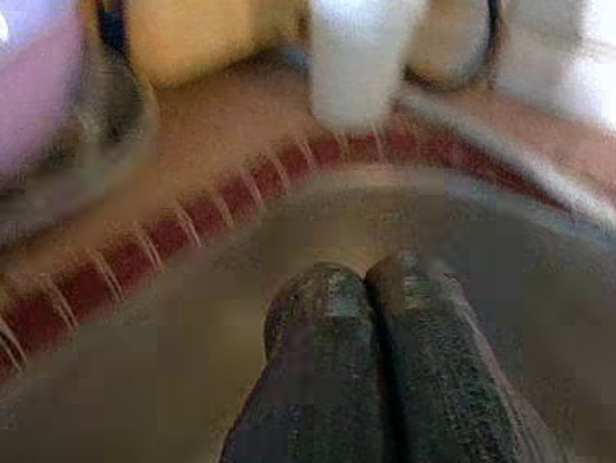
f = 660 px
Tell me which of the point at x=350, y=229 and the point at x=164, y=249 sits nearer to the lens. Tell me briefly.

the point at x=164, y=249

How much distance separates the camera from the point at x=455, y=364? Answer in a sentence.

The camera is 66 millimetres from the point at x=455, y=364.

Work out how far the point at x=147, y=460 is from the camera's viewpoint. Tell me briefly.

Roughly 261 millimetres.

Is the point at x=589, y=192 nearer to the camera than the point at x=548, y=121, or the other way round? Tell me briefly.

The point at x=589, y=192, it seems.

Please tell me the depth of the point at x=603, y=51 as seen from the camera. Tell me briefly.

322 millimetres or so.

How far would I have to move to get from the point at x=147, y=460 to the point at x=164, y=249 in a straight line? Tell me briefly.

Best guess: 89 millimetres.

